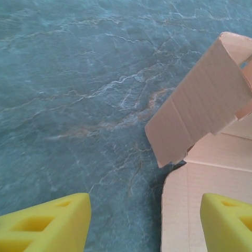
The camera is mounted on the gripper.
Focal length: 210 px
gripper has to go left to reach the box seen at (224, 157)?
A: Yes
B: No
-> B
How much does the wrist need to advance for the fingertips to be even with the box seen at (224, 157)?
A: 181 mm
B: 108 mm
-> B
